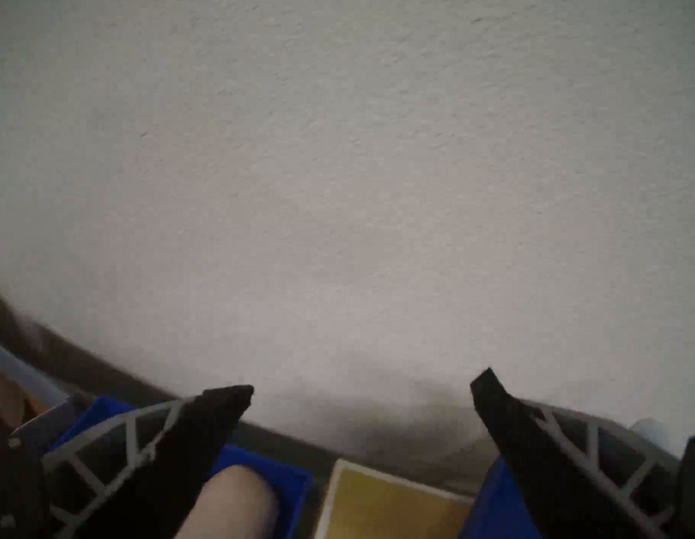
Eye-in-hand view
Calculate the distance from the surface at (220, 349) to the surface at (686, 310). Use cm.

~33.0 cm

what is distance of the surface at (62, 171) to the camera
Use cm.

Close to 24.3 cm.

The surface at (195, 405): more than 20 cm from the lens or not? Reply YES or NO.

NO

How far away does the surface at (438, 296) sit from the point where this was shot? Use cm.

22.6 cm.

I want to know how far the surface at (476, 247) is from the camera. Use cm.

20.5 cm, roughly.

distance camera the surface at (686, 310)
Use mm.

Its depth is about 191 mm.

